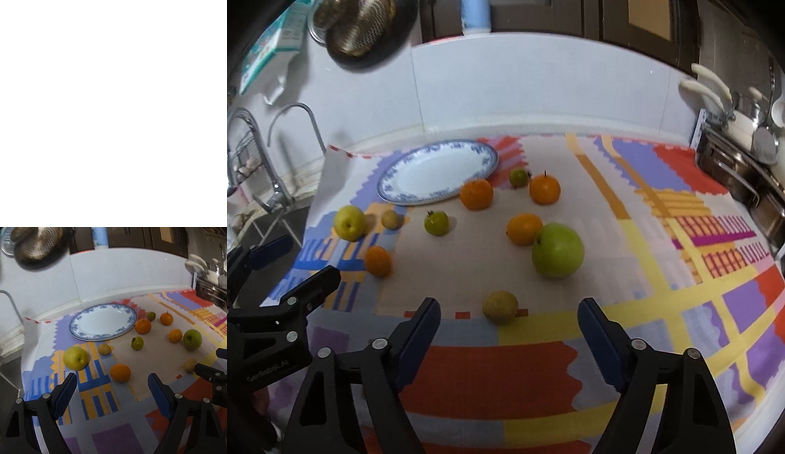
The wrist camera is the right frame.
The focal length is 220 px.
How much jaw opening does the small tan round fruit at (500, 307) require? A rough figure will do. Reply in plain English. My estimate is 3 centimeters.
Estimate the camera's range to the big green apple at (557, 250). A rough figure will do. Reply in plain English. It's 17 centimeters away.
